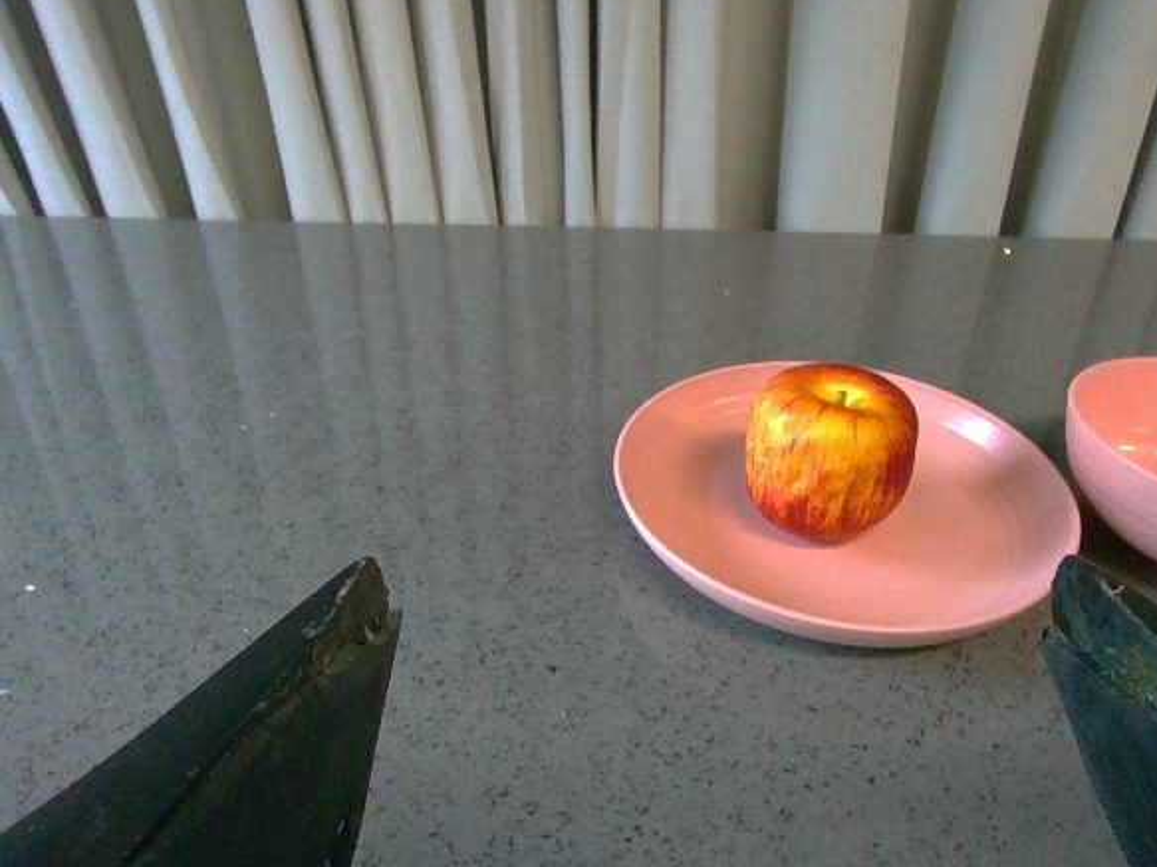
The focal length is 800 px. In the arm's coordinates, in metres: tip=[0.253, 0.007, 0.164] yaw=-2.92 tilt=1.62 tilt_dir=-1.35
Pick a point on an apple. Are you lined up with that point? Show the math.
Apple: at (832, 453)
Spot straight below the gripper: below the image
Gap right in the image ≈ 0.068 m
Gap up in the image ≈ 0.176 m
Image right, in the arm's axes = (cos(yaw), sin(yaw)) = (cos(-2.92), sin(-2.92)) = (-0.976, -0.220)
Image up, in the arm's axes = (-sin(yaw), cos(yaw)) = (0.220, -0.976)
Move = gap right · image right + gap up · image up = 0.068 · (-0.976, -0.220) + 0.176 · (0.220, -0.976) = (-0.028, -0.187) m
Target = tip + move = (0.253, 0.007) + (-0.028, -0.187) = (0.225, -0.180) m
Length of the move = √((-0.028)² + (-0.187)²) = 0.189 m
Lined up (within 0.02 m)? 0.189 ≥ 0.02, so no
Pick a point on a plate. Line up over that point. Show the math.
Plate: at (675, 491)
Spot straight below the gripper: below the image
Gap right in the image ≈ 0.015 m
Gap up in the image ≈ 0.219 m
Image right, in the arm's axes = (cos(yaw), sin(yaw)) = (cos(-2.92), sin(-2.92)) = (-0.976, -0.220)
Image up, in the arm's axes = (-sin(yaw), cos(yaw)) = (0.220, -0.976)
Move = gap right · image right + gap up · image up = 0.015 · (-0.976, -0.220) + 0.219 · (0.220, -0.976) = (0.034, -0.217) m
Target = tip + move = (0.253, 0.007) + (0.034, -0.217) = (0.287, -0.210) m
Length of the move = √(0.034² + (-0.217)²) = 0.220 m
Lined up before moving (within 0.02 m)? 0.220 ≥ 0.02, so no
